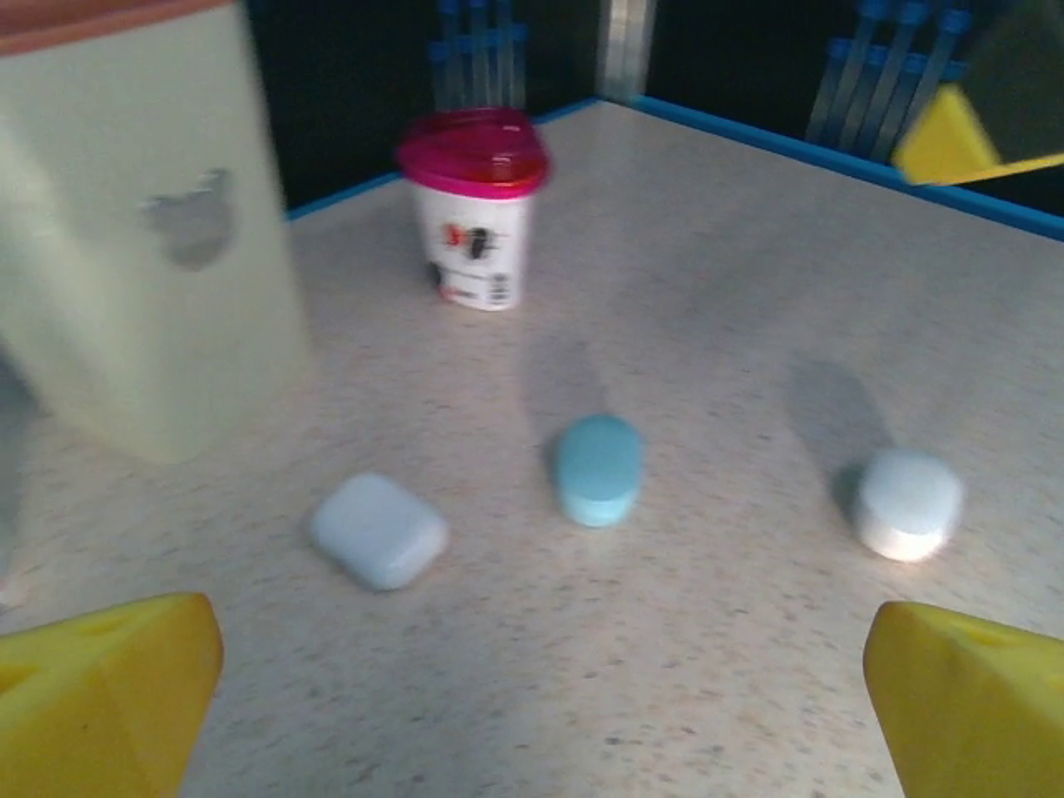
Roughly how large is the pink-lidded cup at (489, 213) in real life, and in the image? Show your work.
Real size ~ 12.9 cm
Opposite edges: (459, 112), (516, 305)
Size in the image = sqrt((516 - 459)**2 + (305 - 112)**2) = 201 px
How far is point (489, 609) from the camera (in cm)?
28.3
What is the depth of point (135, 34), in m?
0.237
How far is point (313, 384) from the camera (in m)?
0.389
